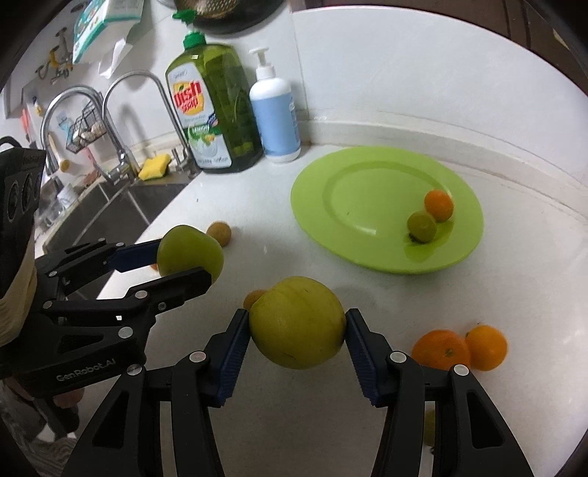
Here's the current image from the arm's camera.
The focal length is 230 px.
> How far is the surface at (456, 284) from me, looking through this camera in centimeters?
16.6
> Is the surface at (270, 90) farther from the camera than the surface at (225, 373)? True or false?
True
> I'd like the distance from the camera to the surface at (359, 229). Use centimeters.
21.6
